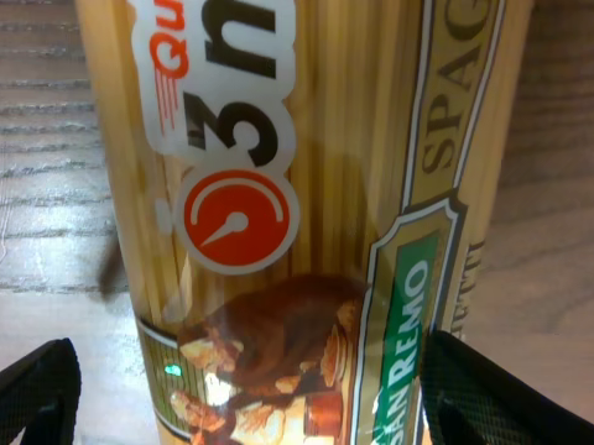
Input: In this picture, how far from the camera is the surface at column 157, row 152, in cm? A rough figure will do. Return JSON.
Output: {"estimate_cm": 6}
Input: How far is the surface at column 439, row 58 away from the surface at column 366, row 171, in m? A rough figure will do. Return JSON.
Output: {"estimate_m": 0.02}
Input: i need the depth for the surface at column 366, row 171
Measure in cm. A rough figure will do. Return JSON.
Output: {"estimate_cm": 7}
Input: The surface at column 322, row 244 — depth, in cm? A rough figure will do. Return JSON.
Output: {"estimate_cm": 7}
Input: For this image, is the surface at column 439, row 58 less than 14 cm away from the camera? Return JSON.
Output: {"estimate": true}
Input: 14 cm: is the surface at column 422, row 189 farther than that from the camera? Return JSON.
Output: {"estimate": false}
